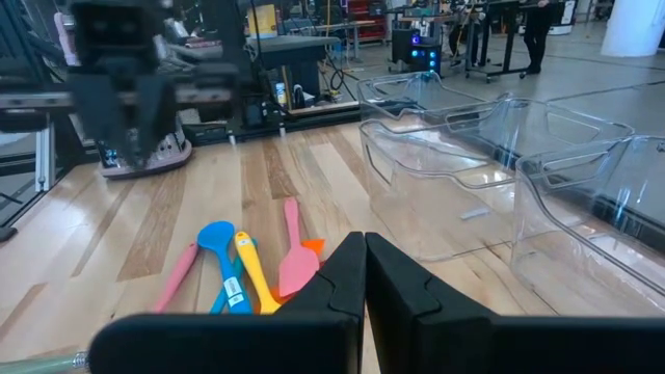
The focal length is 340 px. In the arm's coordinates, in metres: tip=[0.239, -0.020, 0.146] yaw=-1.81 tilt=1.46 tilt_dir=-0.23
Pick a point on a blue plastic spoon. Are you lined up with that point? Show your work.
Blue plastic spoon: pixel (221, 255)
Going straight down, the gripper lands: below the image
Offset right in the image: about -0.139 m
Offset up in the image: about 0.194 m
Image right, in the arm's axes = (cos(yaw), sin(yaw)) = (cos(-1.81), sin(-1.81)) = (-0.237, -0.972)
Image up, in the arm's axes = (-sin(yaw), cos(yaw)) = (0.972, -0.237)
Move = offset right * image right + offset up * image up = -0.139 * (-0.237, -0.972) + 0.194 * (0.972, -0.237) = (0.222, 0.089) m
Goal = tip + move = (0.239, -0.020) + (0.222, 0.089) = (0.461, 0.069) m
Length of the move = sqrt(0.222^2 + 0.089^2) = 0.239 m
Lined up (within 0.02 m)? 0.239 >= 0.02, so no
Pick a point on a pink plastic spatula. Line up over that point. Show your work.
Pink plastic spatula: pixel (294, 259)
Going straight down, the gripper lands: below the image
Offset right in the image: about -0.059 m
Offset up in the image: about 0.172 m
Image right, in the arm's axes = (cos(yaw), sin(yaw)) = (cos(-1.81), sin(-1.81)) = (-0.237, -0.972)
Image up, in the arm's axes = (-sin(yaw), cos(yaw)) = (0.972, -0.237)
Move = offset right * image right + offset up * image up = -0.059 * (-0.237, -0.972) + 0.172 * (0.972, -0.237) = (0.181, 0.017) m
Goal = tip + move = (0.239, -0.020) + (0.181, 0.017) = (0.420, -0.003) m
Length of the move = sqrt(0.181^2 + 0.017^2) = 0.182 m
Lined up already (within 0.02 m)? 0.182 >= 0.02, so no
